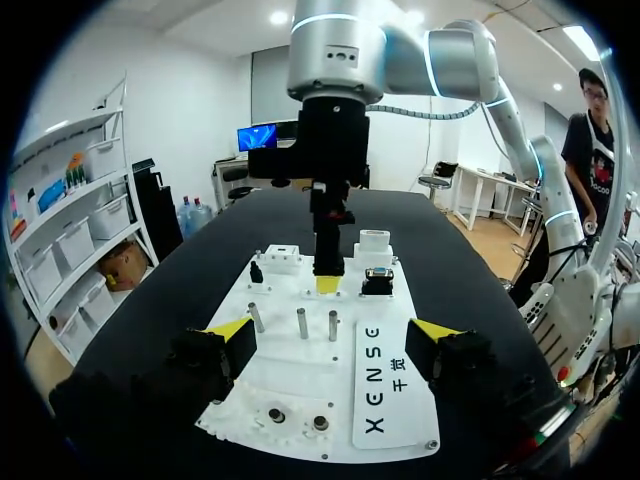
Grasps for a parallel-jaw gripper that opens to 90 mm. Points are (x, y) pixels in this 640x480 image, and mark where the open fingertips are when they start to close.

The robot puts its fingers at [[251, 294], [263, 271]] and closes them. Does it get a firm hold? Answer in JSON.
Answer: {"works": true}

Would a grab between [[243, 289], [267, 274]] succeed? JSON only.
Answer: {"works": true}

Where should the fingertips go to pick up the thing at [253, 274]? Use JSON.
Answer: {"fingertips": [[245, 285], [271, 279]]}

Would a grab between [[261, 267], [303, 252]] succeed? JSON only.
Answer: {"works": true}

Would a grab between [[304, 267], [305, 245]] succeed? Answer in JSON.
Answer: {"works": false, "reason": "slips"}

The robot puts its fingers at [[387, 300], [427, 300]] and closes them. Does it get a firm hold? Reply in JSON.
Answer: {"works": false, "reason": "slips"}

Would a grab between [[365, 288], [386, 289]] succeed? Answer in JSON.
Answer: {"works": false, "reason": "too_narrow"}

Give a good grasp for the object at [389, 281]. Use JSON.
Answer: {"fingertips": [[362, 277], [394, 302]]}

